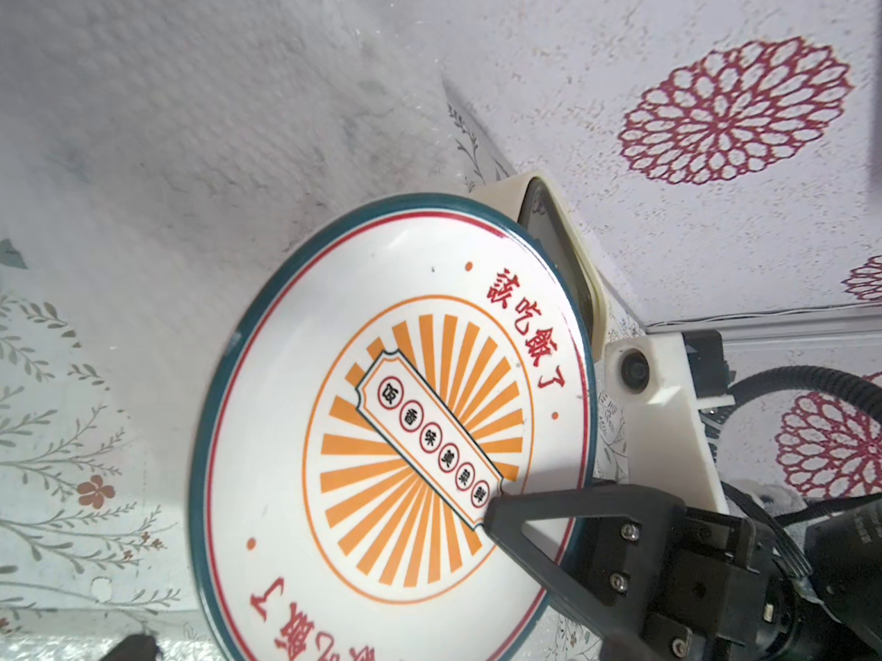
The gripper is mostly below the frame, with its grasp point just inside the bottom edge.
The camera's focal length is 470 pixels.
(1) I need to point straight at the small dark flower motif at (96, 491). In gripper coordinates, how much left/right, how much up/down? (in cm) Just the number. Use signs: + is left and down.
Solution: +13.0, +4.1
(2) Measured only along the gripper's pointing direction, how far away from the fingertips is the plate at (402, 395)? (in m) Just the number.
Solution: 0.091
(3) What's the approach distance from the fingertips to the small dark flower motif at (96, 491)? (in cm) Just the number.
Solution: 10.3
